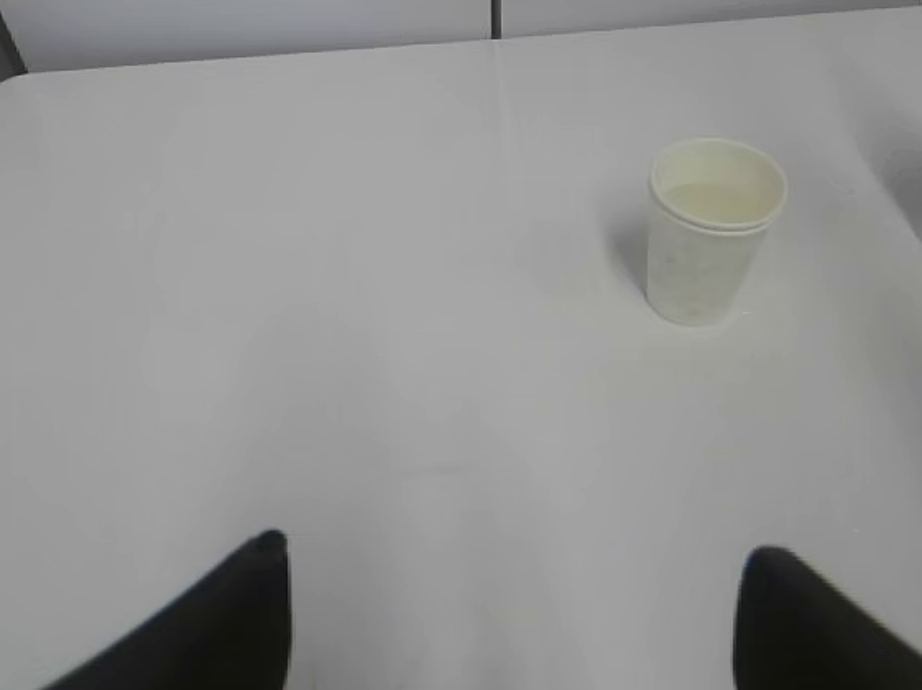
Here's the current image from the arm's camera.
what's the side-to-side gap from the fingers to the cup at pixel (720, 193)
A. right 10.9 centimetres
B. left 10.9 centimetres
A
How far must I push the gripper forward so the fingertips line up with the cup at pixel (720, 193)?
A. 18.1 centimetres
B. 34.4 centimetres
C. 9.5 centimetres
B
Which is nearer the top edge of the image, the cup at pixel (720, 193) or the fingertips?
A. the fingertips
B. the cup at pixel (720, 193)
B
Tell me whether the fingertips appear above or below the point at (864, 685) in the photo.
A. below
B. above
B
